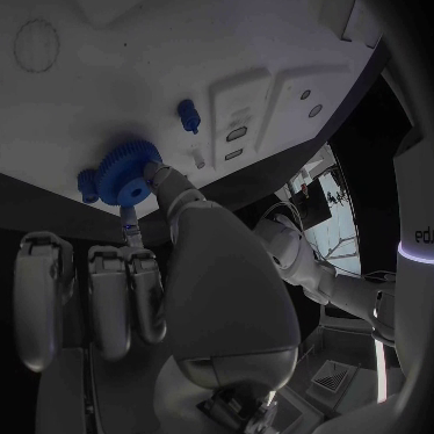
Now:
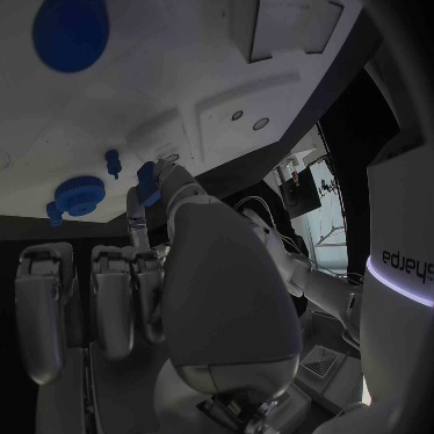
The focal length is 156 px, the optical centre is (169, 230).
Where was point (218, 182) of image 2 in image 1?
[251, 184]
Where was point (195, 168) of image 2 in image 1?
[247, 157]
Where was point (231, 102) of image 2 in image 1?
[307, 78]
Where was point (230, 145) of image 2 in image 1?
[284, 132]
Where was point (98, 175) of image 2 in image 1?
[157, 136]
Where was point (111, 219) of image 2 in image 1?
[142, 217]
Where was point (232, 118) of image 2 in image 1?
[301, 97]
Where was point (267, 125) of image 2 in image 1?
[318, 114]
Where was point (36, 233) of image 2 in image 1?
[51, 223]
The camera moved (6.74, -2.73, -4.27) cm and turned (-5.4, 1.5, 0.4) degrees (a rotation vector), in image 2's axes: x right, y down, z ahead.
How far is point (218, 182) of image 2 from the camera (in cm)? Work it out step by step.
Match in image 1: (251, 184)
Lens distortion: too large to triangulate
Estimated depth ≈ 38.9 cm
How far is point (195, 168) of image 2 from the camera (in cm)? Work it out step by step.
Match in image 1: (247, 157)
Lens distortion: too large to triangulate
Estimated depth ≈ 24.2 cm
